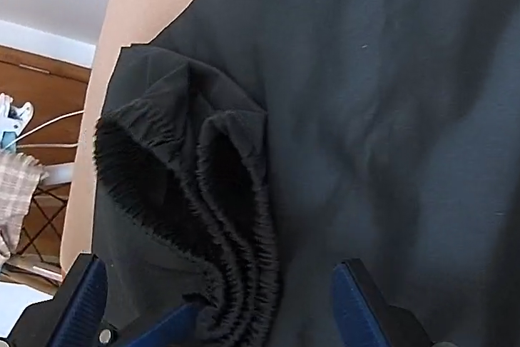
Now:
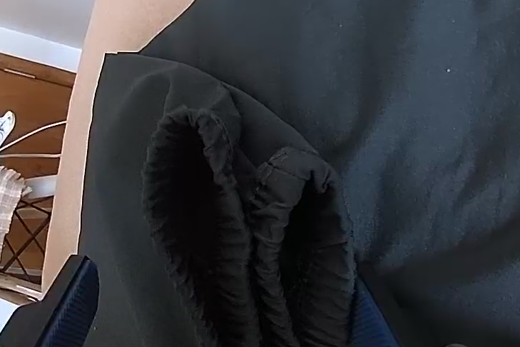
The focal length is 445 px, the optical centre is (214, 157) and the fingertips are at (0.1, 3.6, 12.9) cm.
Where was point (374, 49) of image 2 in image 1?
[318, 34]
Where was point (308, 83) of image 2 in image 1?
[274, 62]
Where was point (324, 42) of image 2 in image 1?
[286, 31]
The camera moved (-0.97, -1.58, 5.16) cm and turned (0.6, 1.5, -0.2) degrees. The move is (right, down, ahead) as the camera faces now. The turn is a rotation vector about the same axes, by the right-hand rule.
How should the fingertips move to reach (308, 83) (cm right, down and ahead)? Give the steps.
Same point in image 1: (274, 62)
Lens distortion: small
With the camera's turn undone = (274, 62) rotated by (-0.6, -1.5, 0.2) degrees = (262, 67)
Parallax in x = 262 − 308 = -46 px
Pixels from centre = 262 − 214 = 48 px
Depth = (focal length × move right − pixels from centre × move ahead) / parallax = (445 × (-0.97) − 48 × 5.16) / (-46) = (-431.65 − 247.68) / (-46) = -679.33 / (-46) = 14.8 cm
Right of the camera = (x − centre x) × depth / focal length = (308 − 214) × 14.8 / 445 = 3.1 cm
Down from the camera = (y − centre y) × depth / focal length = (83 − 157) × 14.8 / 445 = -2.5 cm
From the fingertips = (right, down, depth) − fingertips = (3.1, -2.5, 14.8) − (0.1, 3.6, 12.9) = (3.0, -6.1, 1.9) cm
Would closing now pinch that exact spot? no
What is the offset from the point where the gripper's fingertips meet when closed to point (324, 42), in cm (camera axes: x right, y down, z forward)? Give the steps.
Same point in image 1: (286, 31)
Lens distortion: small
With the camera's turn undone = (286, 31) rotated by (-0.6, -1.5, 0.2) degrees = (274, 37)
Parallax in x = 274 − 324 = -50 px
Pixels from centre = 274 − 214 = 60 px
Depth = (focal length × move right − pixels from centre × move ahead) / parallax = (445 × (-0.97) − 60 × 5.16) / (-50) = (-431.65 − 309.6) / (-50) = -741.25 / (-50) = 14.8 cm
Right of the camera ≈ 3.9 cm
Down from the camera ≈ -4.0 cm
From the fingertips = (right, down, depth) − fingertips = (3.9, -4.0, 14.8) − (0.1, 3.6, 12.9) = (3.8, -7.6, 1.9) cm
Would closing now pinch that exact spot? no
